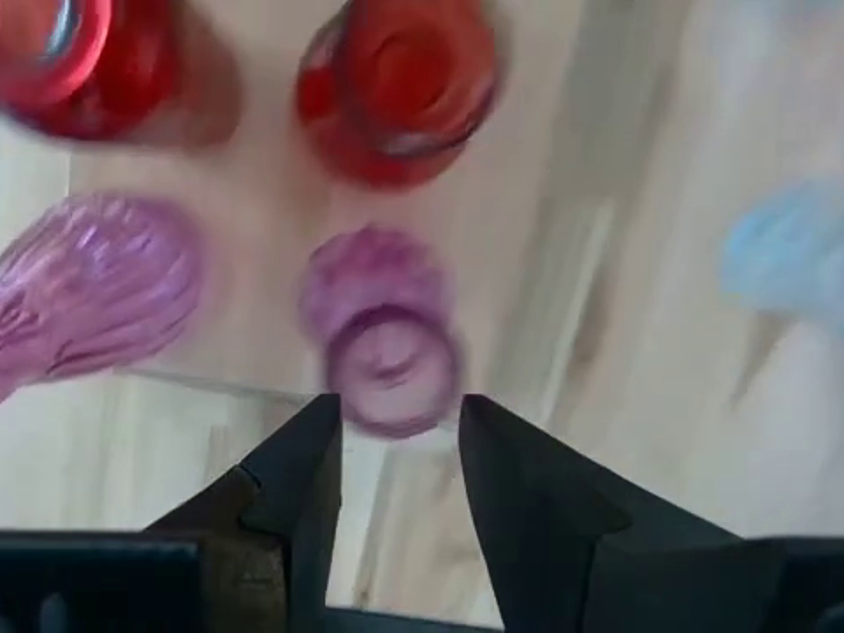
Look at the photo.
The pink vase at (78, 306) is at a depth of 169 mm.
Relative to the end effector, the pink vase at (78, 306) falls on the left.
